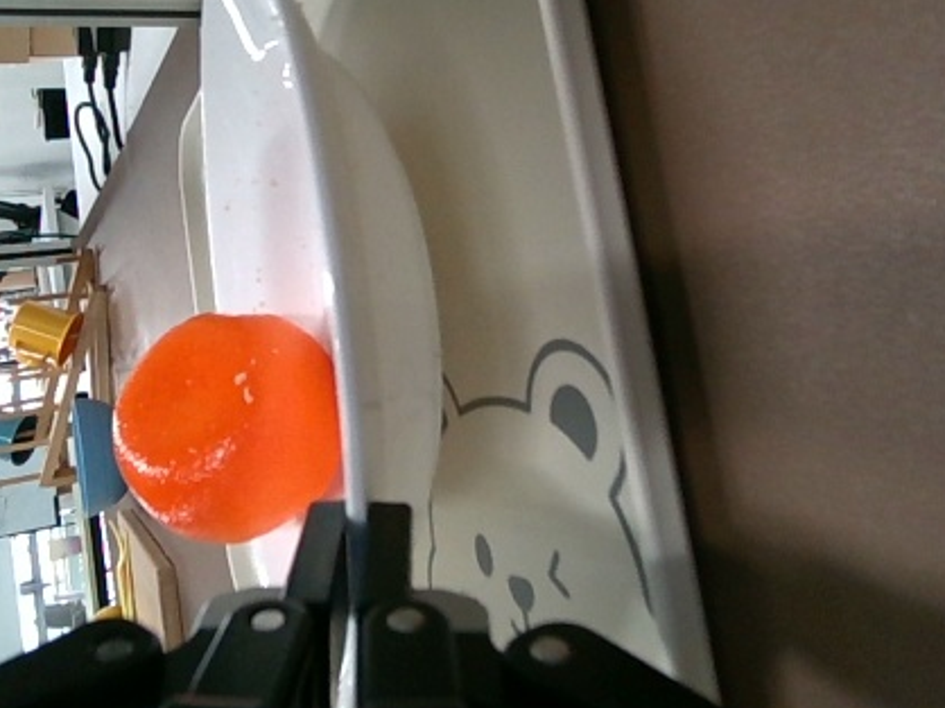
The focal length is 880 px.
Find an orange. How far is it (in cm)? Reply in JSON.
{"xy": [229, 426], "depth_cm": 25.2}
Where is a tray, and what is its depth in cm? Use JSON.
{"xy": [534, 258], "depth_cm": 19.2}
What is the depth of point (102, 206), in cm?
99.0
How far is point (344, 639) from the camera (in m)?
0.143
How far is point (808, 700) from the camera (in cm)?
13.5
